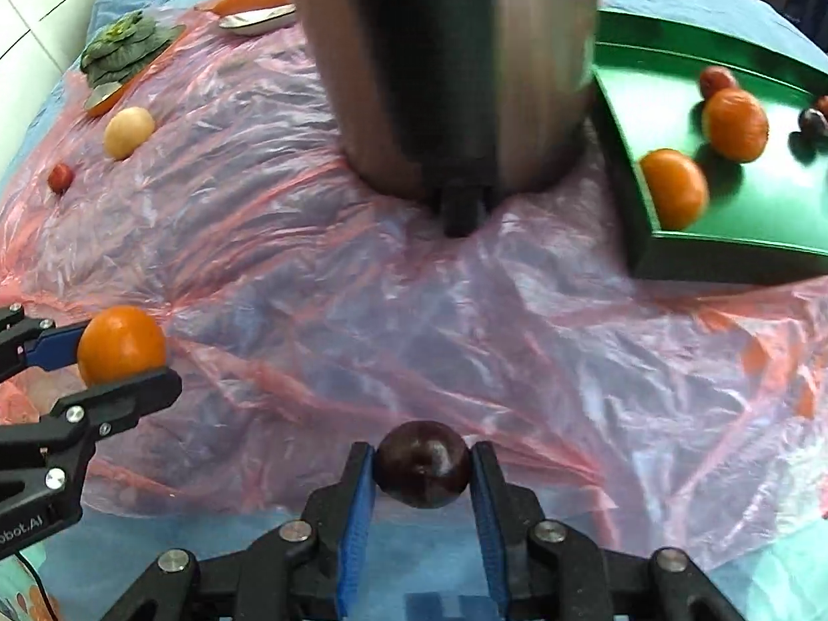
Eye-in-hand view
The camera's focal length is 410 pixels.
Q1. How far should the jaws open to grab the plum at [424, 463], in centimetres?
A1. 2.7 centimetres

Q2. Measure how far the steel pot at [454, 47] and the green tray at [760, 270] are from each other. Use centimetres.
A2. 16.6 centimetres

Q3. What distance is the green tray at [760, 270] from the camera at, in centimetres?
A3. 13.6 centimetres

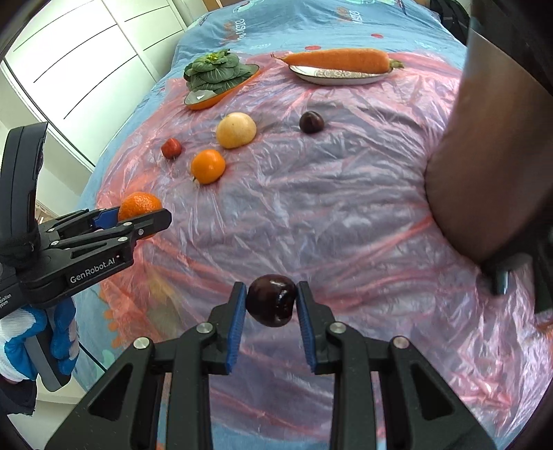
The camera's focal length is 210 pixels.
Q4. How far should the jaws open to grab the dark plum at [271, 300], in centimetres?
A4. 2.6 centimetres

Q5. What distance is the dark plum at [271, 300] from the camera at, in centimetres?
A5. 10.4 centimetres

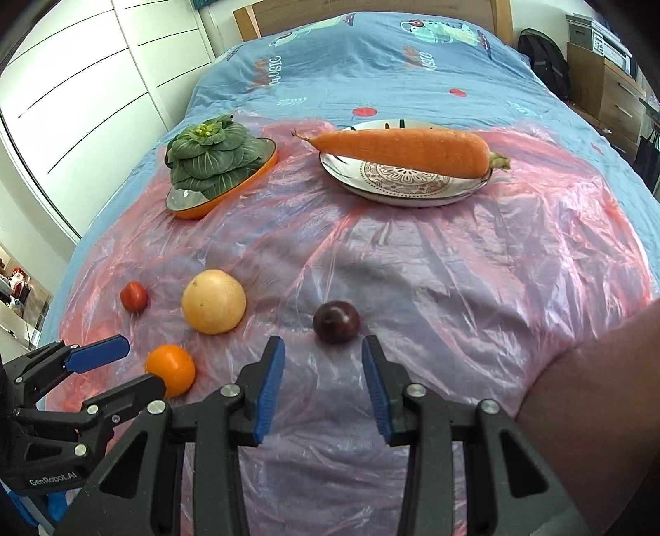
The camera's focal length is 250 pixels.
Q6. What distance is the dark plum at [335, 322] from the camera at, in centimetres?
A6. 14.4 centimetres

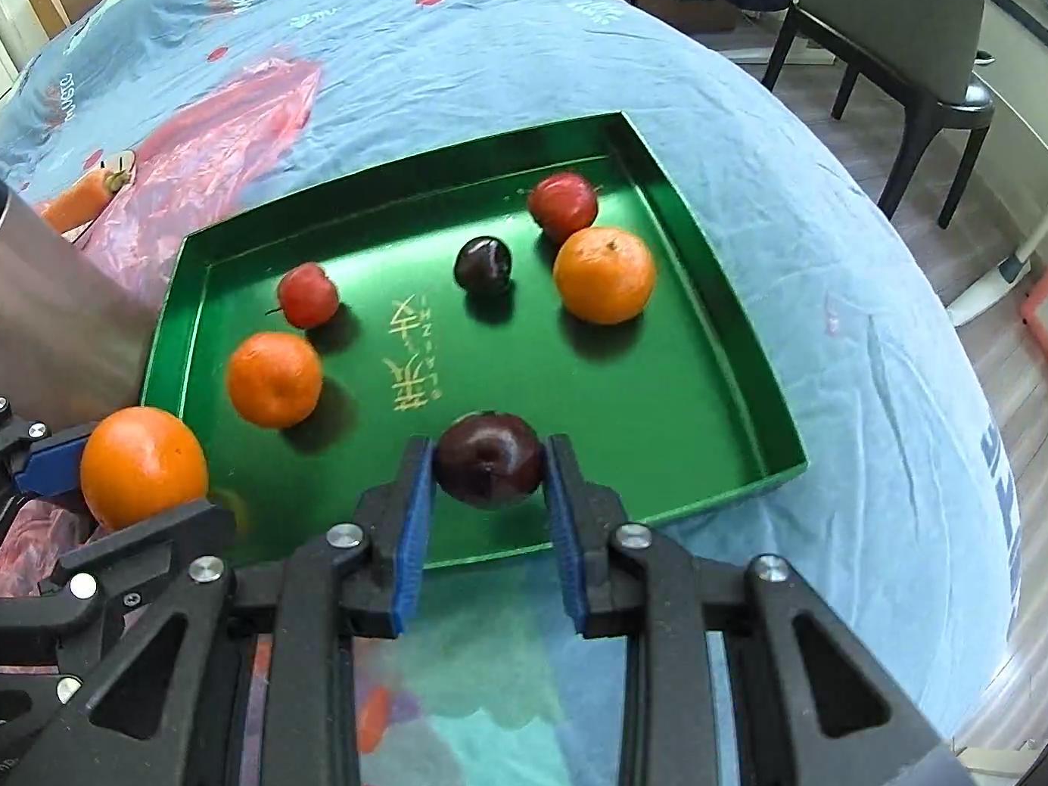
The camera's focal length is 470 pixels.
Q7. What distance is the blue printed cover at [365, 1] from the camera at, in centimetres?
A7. 55.2 centimetres

